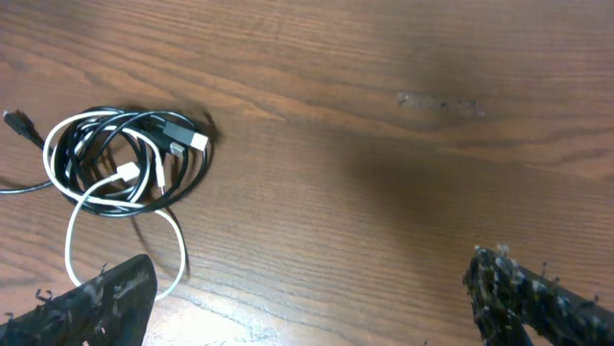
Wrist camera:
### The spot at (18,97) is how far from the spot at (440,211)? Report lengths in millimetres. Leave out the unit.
416

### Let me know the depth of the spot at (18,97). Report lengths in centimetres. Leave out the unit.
30

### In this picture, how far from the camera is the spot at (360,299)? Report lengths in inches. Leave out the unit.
10

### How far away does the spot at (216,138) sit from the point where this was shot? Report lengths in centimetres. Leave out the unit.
29

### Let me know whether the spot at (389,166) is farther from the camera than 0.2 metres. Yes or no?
yes

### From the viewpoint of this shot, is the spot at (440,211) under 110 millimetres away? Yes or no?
no

